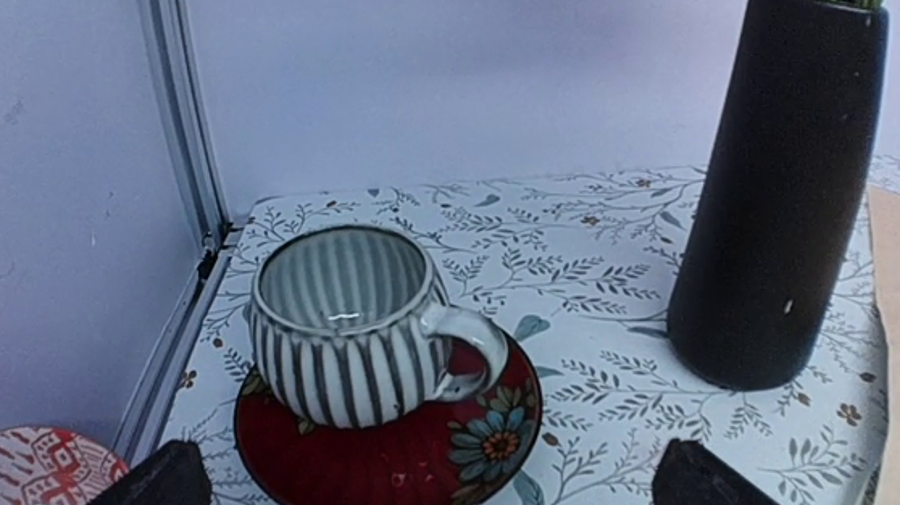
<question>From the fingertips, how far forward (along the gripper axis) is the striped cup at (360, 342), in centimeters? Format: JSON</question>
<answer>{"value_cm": 11.2}</answer>
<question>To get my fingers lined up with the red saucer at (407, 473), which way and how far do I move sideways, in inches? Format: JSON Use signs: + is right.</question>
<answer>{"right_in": -0.4}</answer>
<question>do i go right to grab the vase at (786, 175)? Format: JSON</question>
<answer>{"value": true}</answer>
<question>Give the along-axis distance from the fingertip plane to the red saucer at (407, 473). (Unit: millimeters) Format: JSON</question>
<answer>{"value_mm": 96}</answer>
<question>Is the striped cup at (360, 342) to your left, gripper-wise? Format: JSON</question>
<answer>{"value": true}</answer>
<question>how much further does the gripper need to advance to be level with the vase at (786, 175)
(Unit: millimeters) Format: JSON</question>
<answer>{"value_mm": 133}</answer>
